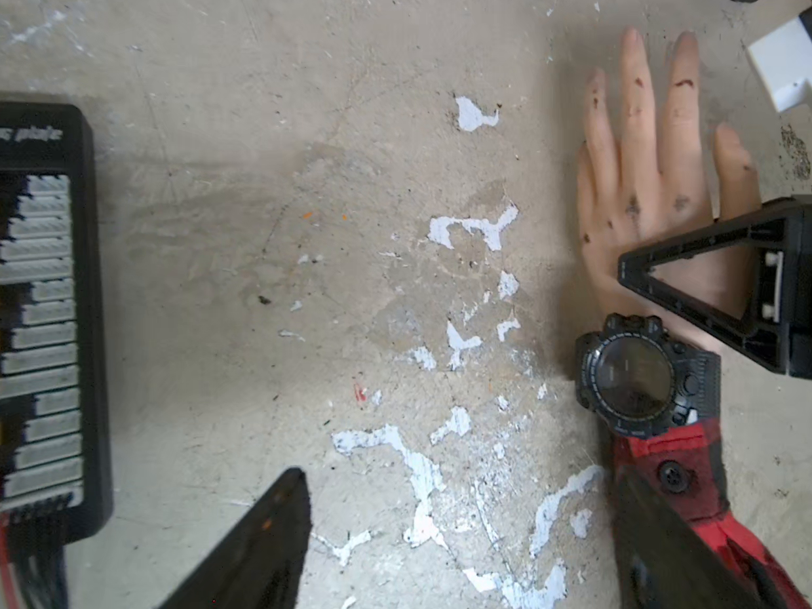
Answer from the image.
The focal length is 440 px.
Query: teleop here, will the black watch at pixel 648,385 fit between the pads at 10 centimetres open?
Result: yes
